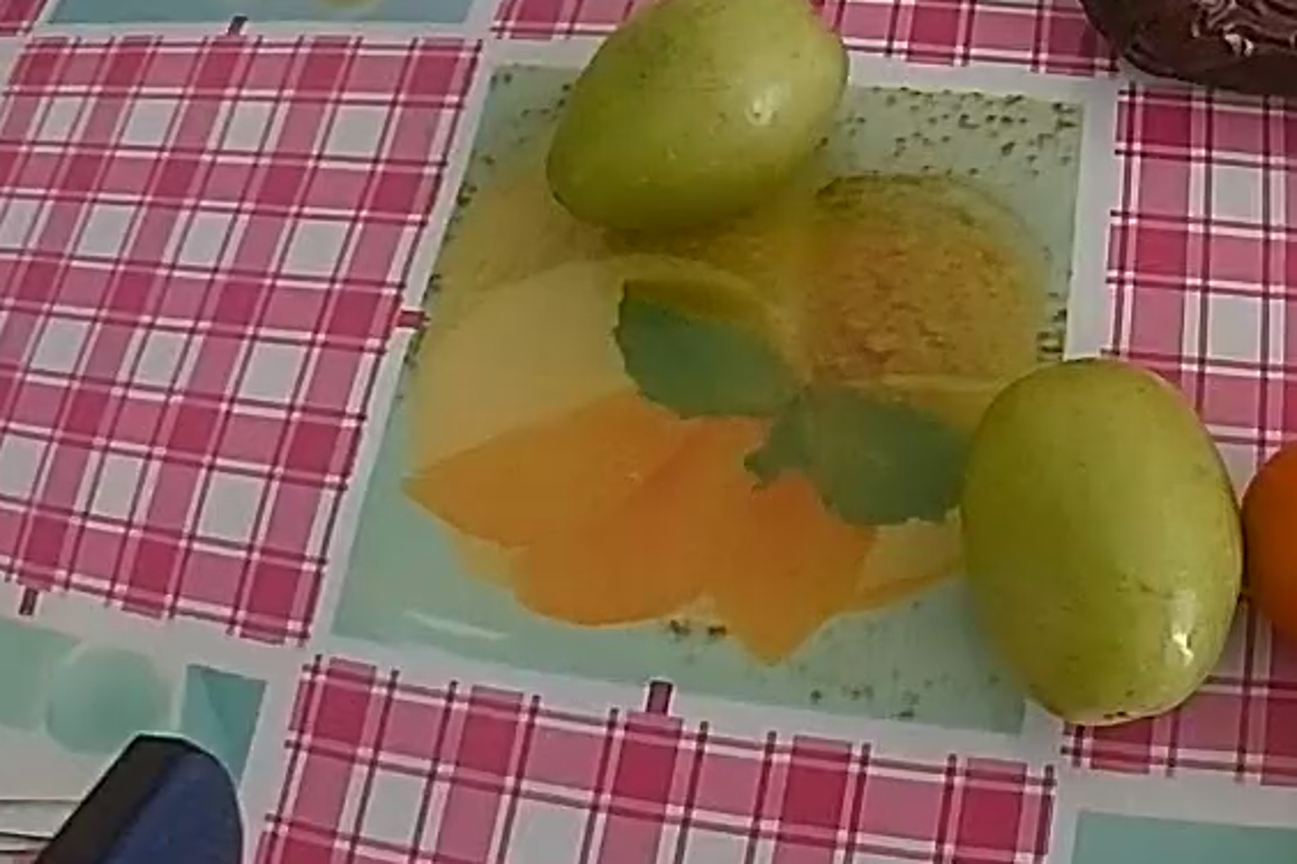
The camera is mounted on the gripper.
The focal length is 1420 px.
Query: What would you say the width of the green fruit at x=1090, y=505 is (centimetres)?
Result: 3.8
